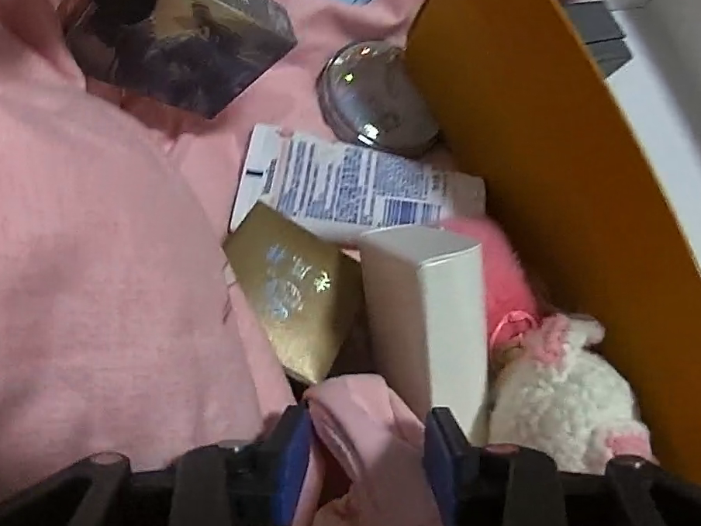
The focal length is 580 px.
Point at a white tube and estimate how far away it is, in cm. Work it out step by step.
Position in the image: (356, 185)
Edges: (240, 178), (485, 197)
Span in the image = sqrt((485 - 240)^2 + (197 - 178)^2) = 246 px
Actual span: about 11.6 cm
Depth = focal length * actual span / span in the image = 580 * 11.6 / 246 = 27.3 cm
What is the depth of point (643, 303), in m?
0.207
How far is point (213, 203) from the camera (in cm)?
26.3
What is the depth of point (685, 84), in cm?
35.3
